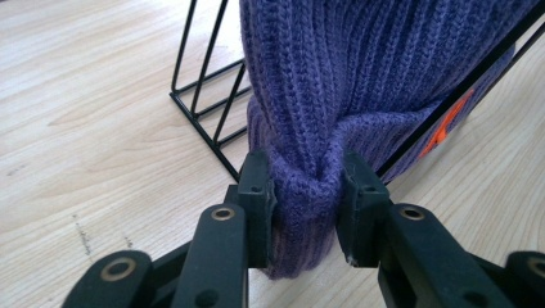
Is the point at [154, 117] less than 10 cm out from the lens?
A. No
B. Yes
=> A
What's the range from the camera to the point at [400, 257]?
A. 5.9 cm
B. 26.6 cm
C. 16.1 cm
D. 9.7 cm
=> A
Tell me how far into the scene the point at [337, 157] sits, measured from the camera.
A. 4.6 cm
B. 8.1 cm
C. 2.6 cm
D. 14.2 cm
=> B
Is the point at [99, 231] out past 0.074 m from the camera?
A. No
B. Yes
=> B
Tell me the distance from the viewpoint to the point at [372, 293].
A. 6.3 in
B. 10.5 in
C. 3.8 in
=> A
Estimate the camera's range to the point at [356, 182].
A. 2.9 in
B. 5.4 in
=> A
